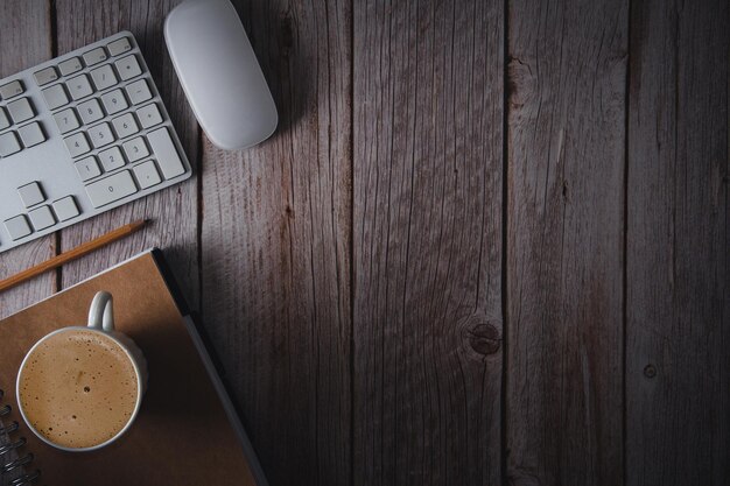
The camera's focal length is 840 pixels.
proximity winner the coffee with foam vs the spot at (366, 308) ... the coffee with foam
the keyboard key at (111, 189) depth value ... 61.8 centimetres
shallower of the coffee cup rim and the spot at (700, 40) ... the coffee cup rim
farther of the white coffee mug and the spot at (693, 185) ... the spot at (693, 185)
the spot at (525, 400) camera range ... 66.0 centimetres
